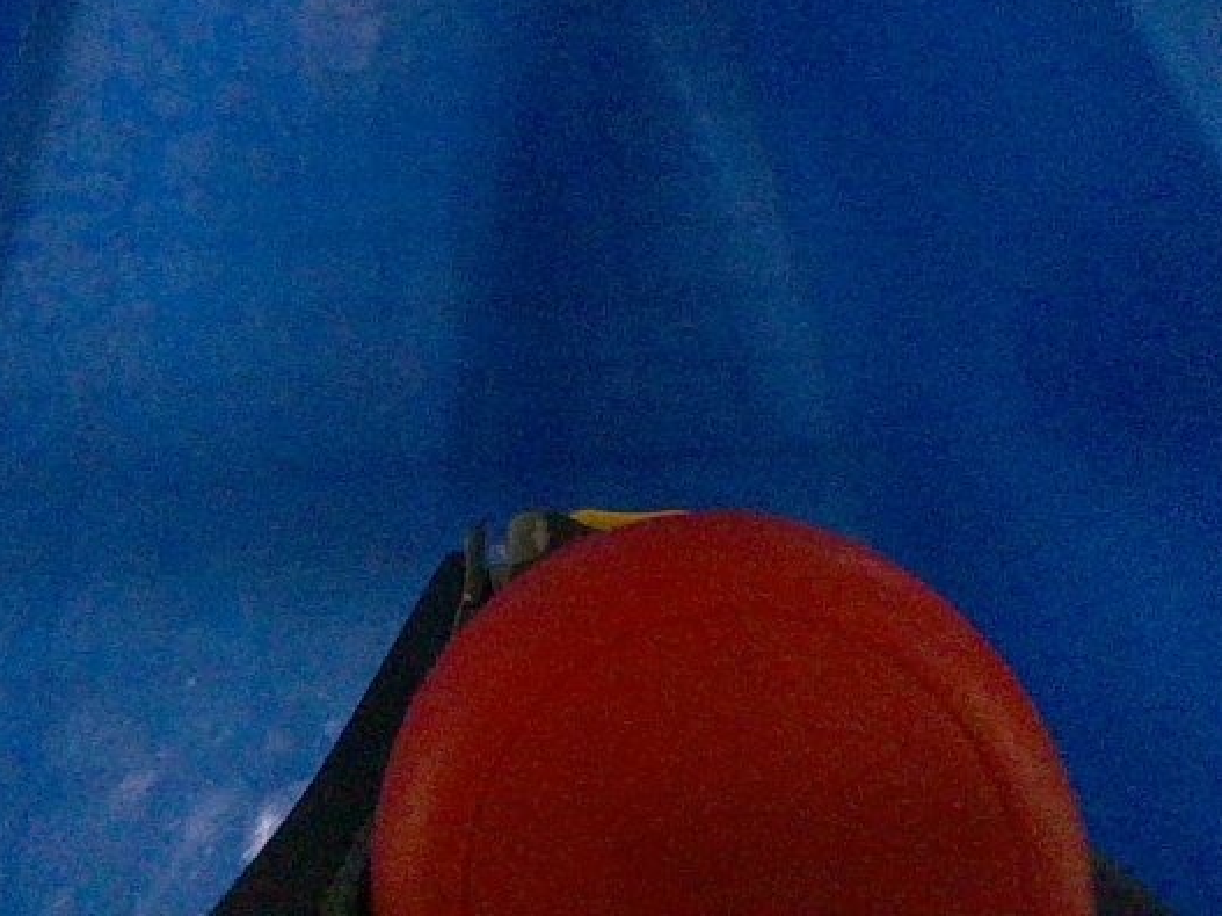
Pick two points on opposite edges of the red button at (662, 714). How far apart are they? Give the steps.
True size ≈ 4.3 cm
Endpoints: (409, 714), (1037, 714)
Size in the image = 1037 - 409 = 628 px
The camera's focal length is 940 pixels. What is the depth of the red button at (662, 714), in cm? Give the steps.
Distance = focal length × true size / size in the image = 940 × 4.3 / 628 = 6.4 cm
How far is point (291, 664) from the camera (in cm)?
27.7
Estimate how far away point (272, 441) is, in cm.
31.5
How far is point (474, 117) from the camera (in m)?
0.389
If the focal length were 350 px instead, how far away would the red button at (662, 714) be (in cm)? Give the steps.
Distance = focal length × true size / size in the image = 350 × 4.3 / 628 = 2.4 cm
